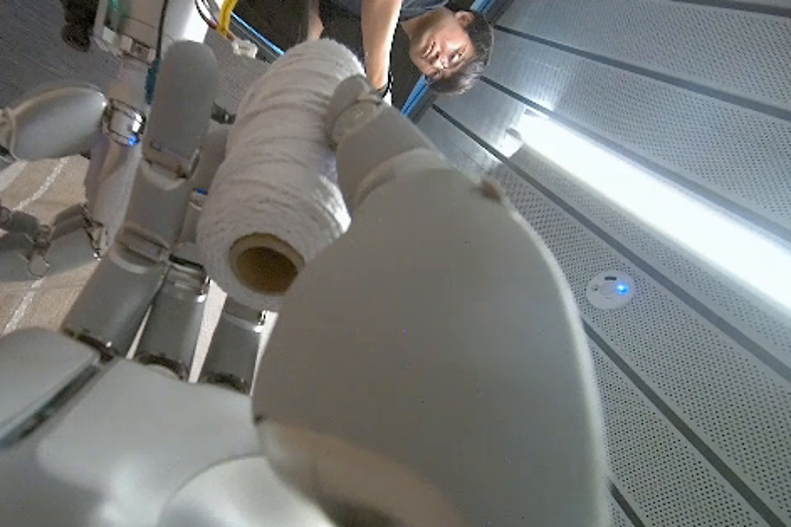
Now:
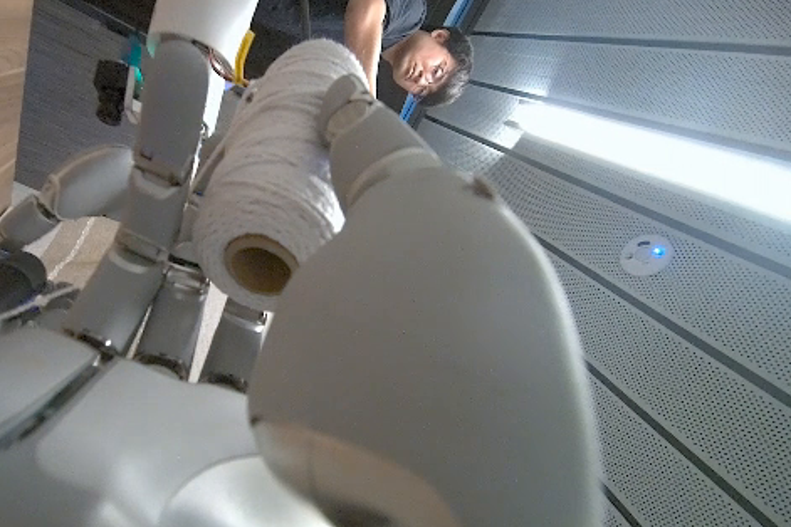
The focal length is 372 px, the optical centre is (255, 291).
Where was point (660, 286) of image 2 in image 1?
[619, 322]
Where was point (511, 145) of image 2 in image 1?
[509, 154]
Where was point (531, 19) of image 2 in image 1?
[553, 24]
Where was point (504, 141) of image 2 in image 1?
[504, 149]
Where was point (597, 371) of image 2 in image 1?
hidden
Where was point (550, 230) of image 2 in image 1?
hidden
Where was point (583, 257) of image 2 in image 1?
hidden
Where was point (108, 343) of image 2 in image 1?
on the gripper
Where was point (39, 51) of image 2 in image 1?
out of view
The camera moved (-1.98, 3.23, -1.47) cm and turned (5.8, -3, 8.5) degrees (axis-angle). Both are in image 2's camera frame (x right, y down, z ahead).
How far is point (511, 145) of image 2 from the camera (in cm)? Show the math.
Match in image 1: (509, 154)
Lens distortion: small, but non-square pixels can throw off triangulation
Depth ≈ 128.4 cm
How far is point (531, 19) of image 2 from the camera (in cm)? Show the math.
Match in image 1: (553, 24)
Lens distortion: small, but non-square pixels can throw off triangulation
Depth ≈ 133.4 cm
